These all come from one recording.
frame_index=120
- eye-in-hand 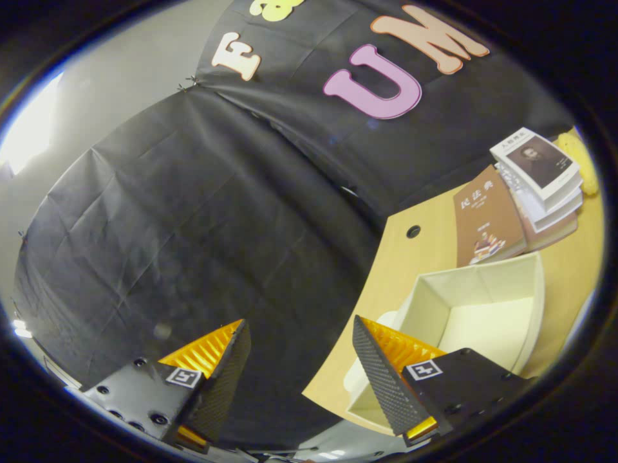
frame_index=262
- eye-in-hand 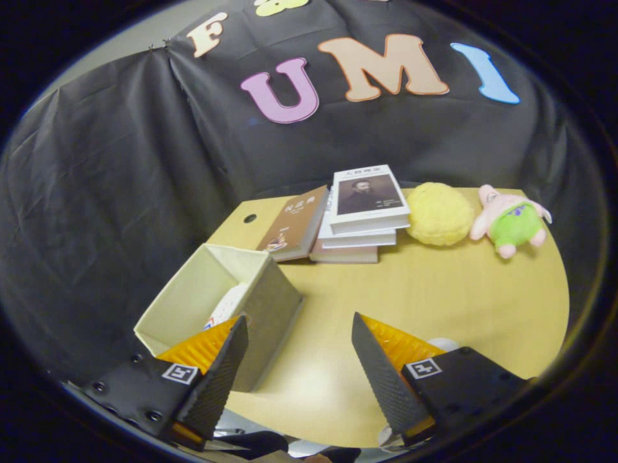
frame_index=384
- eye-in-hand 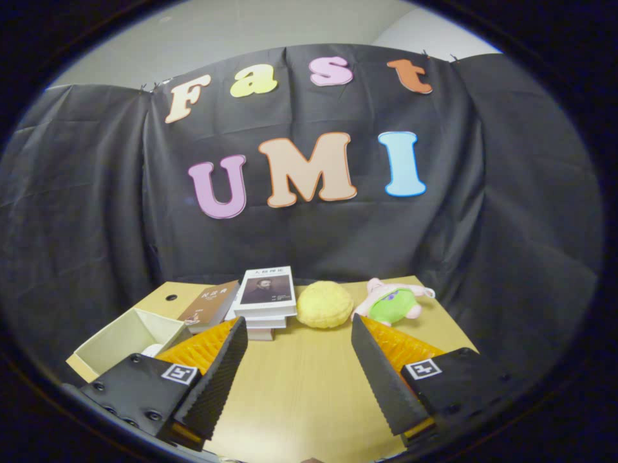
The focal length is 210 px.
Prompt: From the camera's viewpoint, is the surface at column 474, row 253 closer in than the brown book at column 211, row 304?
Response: No.

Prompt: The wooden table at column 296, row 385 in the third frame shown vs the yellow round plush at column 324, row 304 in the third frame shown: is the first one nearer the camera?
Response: Yes.

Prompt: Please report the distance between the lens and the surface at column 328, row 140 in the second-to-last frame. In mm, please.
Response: Roughly 761 mm.

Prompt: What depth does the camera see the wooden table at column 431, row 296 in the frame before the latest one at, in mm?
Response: Roughly 336 mm.

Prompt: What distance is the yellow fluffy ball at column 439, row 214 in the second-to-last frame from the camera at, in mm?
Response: Roughly 377 mm.

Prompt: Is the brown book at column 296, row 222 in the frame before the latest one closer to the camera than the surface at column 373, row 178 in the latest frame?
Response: Yes.

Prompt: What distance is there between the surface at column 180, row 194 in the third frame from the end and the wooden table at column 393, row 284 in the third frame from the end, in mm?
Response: Roughly 828 mm.

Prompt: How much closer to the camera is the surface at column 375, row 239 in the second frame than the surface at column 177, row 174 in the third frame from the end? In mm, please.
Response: 266 mm.

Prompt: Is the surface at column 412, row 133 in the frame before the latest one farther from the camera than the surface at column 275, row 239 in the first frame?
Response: No.

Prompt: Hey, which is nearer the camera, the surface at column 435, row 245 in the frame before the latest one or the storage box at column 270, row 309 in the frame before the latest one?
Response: The storage box at column 270, row 309 in the frame before the latest one.

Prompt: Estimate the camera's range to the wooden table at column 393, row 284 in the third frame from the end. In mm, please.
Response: Roughly 600 mm.

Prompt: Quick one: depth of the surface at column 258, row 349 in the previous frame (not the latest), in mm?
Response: Roughly 295 mm.

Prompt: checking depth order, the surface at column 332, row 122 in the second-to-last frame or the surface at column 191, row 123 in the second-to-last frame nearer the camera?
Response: The surface at column 332, row 122 in the second-to-last frame.

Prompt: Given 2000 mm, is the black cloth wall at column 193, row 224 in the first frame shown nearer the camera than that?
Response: Yes.

